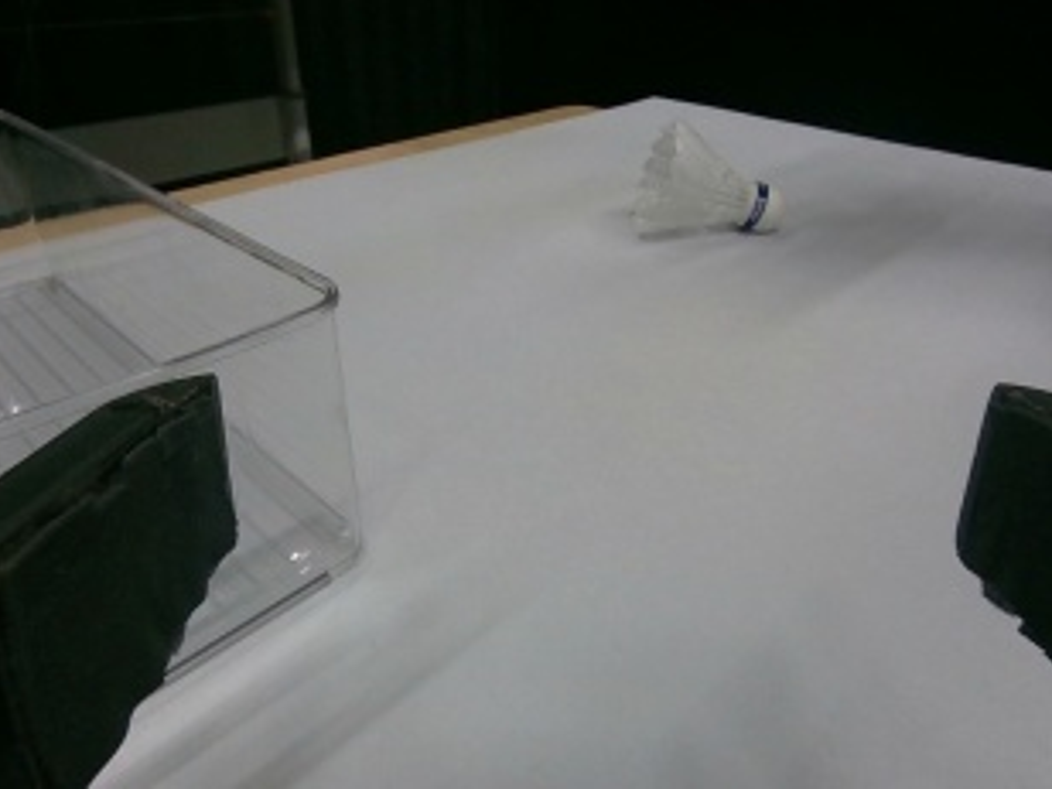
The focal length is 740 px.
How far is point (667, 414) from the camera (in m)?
0.264
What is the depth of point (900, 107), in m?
0.686
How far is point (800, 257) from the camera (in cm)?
39.1
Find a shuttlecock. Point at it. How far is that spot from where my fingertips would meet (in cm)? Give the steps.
Where the fingertips would meet: at (592, 392), depth ≈ 11.2 cm
Shuttlecock: at (698, 186), depth ≈ 38.8 cm
Forward = object depth - fingertip depth = 38.8 - 11.2 = 27.6 cm
Right of the fingertips ≈ 8.0 cm
Down from the fingertips ≈ -10.4 cm
Distance = √(forward² + right² + down²) = √(27.6² + 8.0² + (-10.4)²) = 30.6 cm
